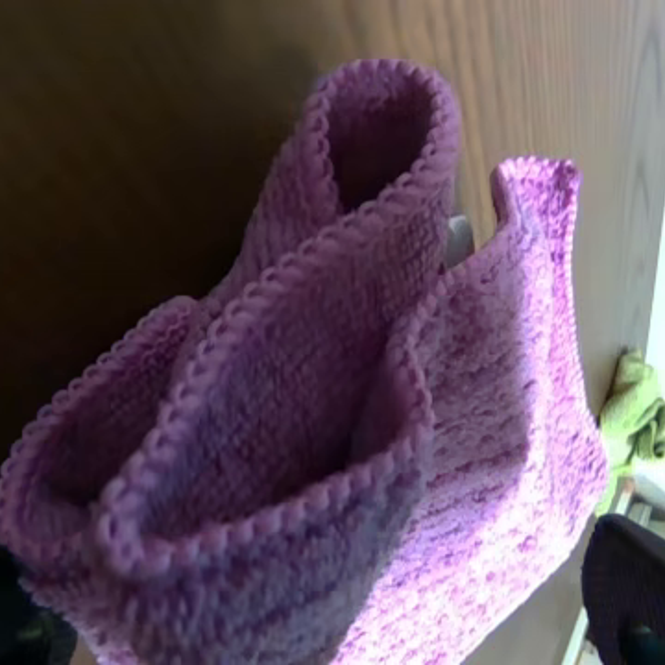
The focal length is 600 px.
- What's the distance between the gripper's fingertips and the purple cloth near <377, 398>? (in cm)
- 3 centimetres
